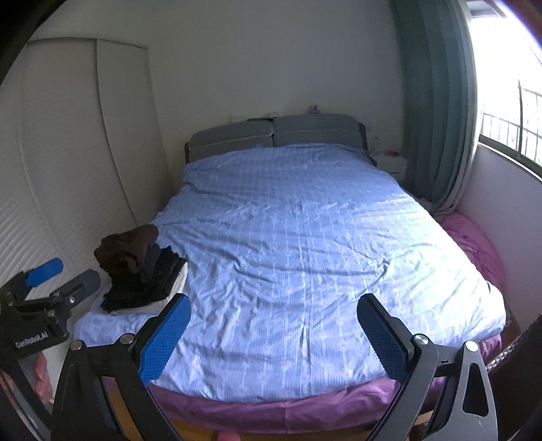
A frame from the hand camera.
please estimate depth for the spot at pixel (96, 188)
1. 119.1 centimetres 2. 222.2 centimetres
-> 1
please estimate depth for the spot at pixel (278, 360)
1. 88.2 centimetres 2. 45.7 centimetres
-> 2
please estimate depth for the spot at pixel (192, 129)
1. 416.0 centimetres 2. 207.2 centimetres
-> 2
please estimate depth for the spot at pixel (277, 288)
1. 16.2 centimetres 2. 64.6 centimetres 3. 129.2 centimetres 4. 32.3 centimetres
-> 2
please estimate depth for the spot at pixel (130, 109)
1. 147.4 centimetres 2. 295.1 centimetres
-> 1
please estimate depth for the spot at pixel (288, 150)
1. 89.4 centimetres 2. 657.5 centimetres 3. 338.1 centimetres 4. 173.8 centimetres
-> 4
